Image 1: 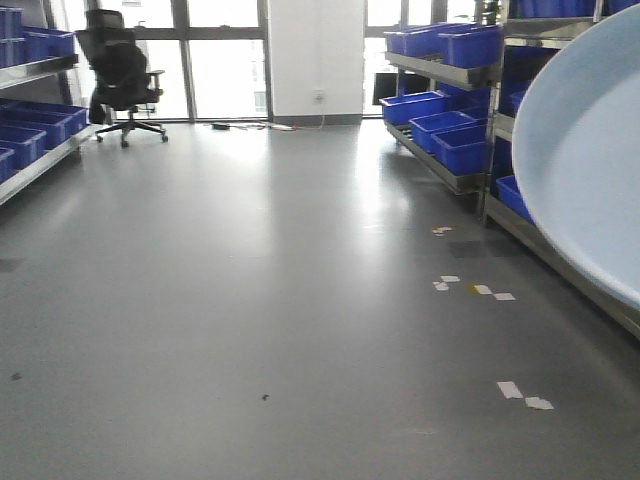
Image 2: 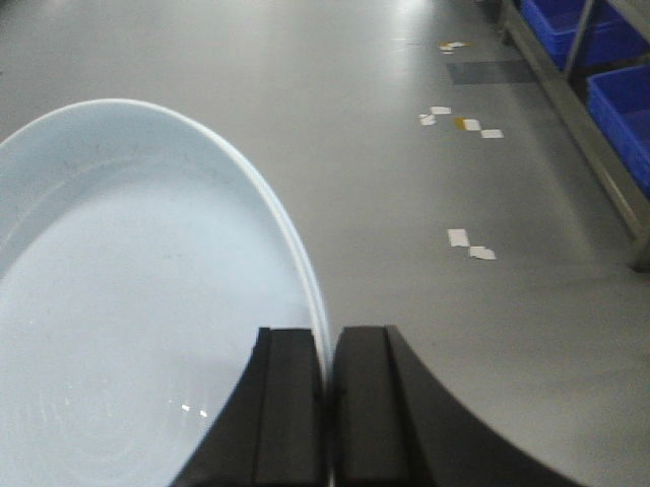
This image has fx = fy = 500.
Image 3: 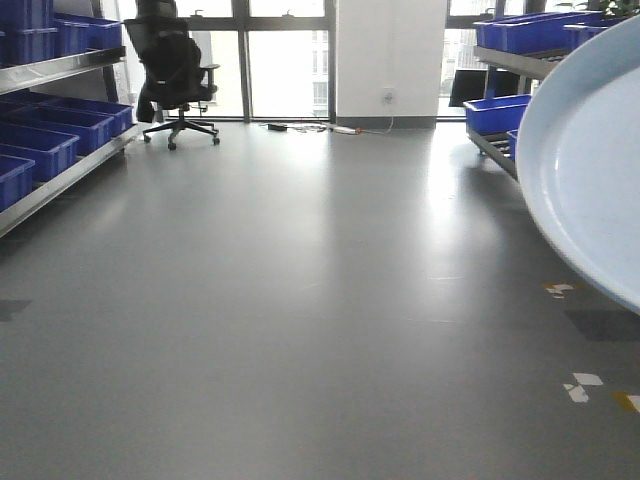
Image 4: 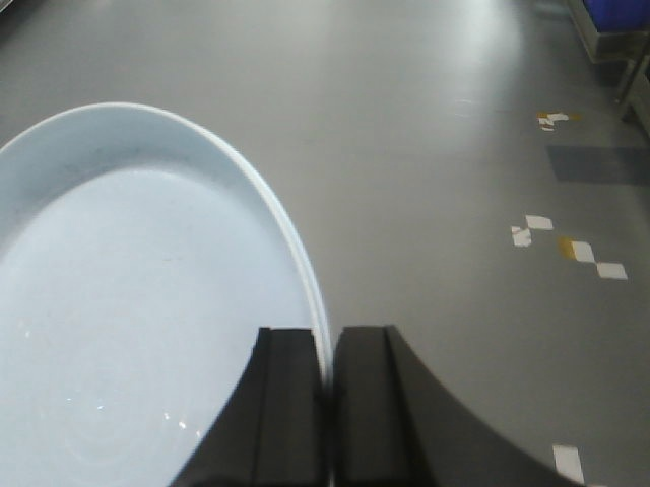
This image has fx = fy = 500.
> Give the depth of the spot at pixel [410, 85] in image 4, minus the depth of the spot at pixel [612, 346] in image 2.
0.69 m
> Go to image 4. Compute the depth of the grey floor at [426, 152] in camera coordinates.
Approx. 1.63 m
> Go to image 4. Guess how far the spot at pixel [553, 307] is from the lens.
Approx. 1.30 m
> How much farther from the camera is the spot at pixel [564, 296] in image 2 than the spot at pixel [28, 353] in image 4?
1.15 m
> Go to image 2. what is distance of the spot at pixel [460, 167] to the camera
Approx. 1.67 m
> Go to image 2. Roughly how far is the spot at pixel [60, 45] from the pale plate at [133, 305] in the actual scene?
Approx. 2.68 m
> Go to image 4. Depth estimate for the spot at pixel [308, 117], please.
Approx. 1.76 m
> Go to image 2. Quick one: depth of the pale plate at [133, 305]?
Approx. 0.18 m
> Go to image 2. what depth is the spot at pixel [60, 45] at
Approx. 2.42 m
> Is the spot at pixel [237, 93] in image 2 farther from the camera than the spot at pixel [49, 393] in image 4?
Yes
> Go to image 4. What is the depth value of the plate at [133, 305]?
Approx. 0.17 m
